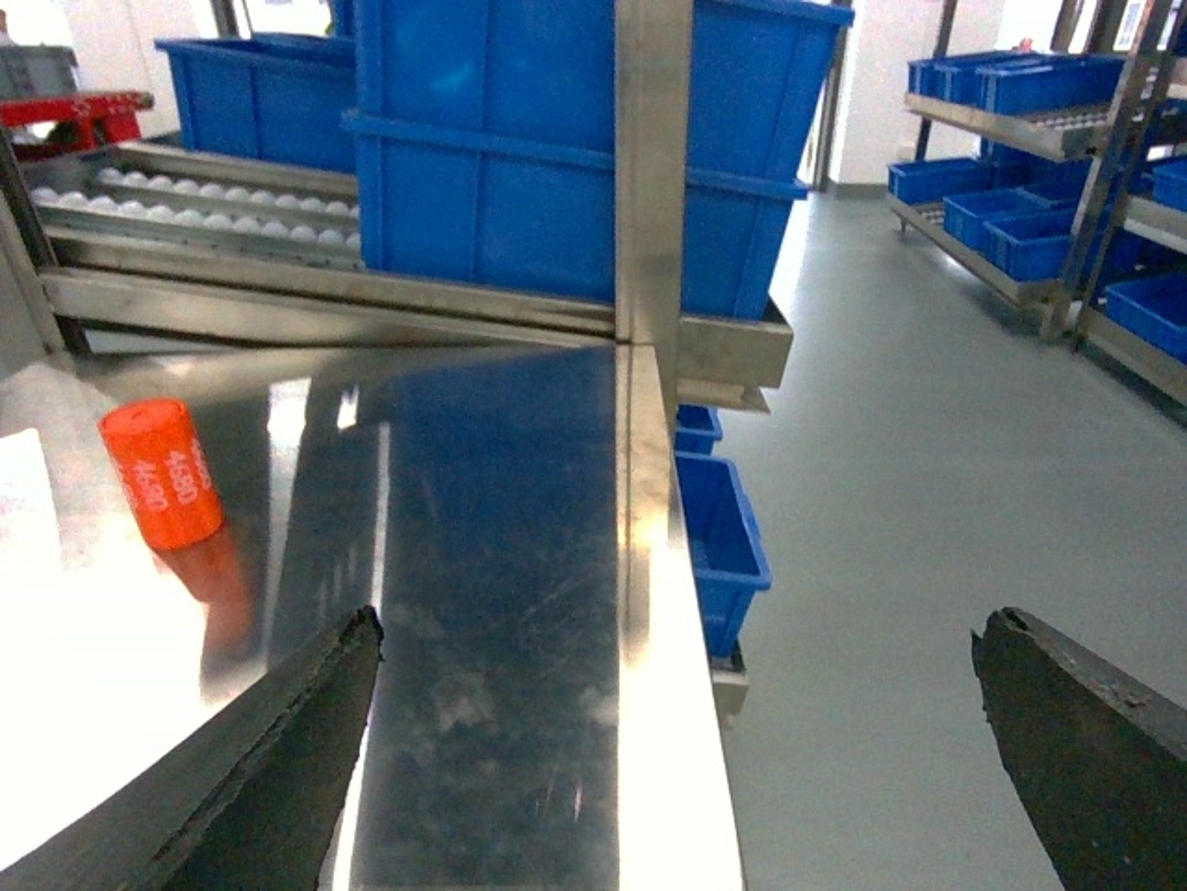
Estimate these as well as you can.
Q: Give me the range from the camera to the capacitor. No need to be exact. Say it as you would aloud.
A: Forty-four centimetres
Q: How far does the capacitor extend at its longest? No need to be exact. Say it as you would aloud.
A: Nine centimetres
